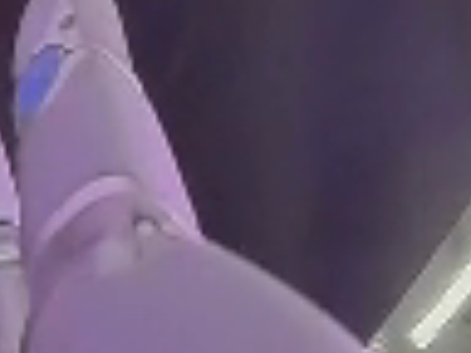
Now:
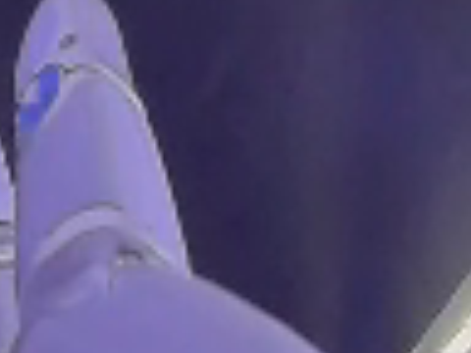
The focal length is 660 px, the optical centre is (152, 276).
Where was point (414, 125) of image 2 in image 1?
[376, 109]
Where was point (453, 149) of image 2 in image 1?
[416, 133]
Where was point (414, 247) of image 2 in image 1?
[378, 230]
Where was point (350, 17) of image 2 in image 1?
[312, 2]
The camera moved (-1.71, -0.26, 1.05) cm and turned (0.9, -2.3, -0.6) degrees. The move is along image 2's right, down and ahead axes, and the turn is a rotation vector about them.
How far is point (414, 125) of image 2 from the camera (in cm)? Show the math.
Same point in image 1: (376, 109)
Lens distortion: too large to triangulate
Depth ≈ 124.1 cm
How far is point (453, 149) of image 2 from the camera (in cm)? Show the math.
Same point in image 1: (416, 133)
Lens distortion: too large to triangulate
Depth ≈ 126.4 cm
